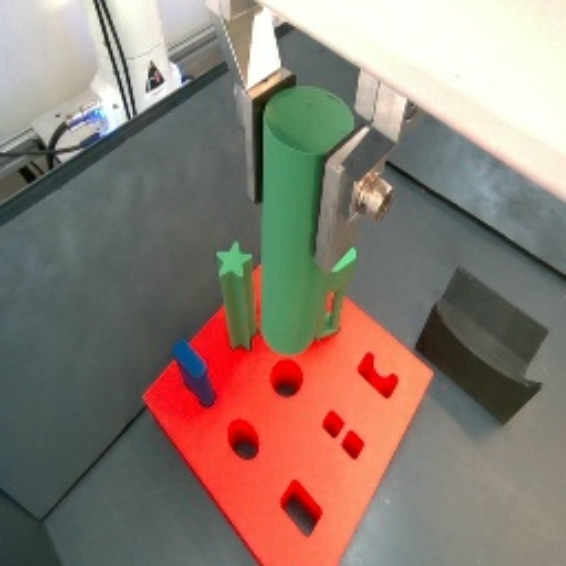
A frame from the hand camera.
the spot at pixel <381, 277> depth (from camera): 51 cm
depth of the spot at pixel <29, 69>: 73 cm
distance from the spot at pixel <186, 445> to the spot at pixel <527, 436>: 39 cm
lens-to-spot at pixel <527, 436> distance: 40 cm
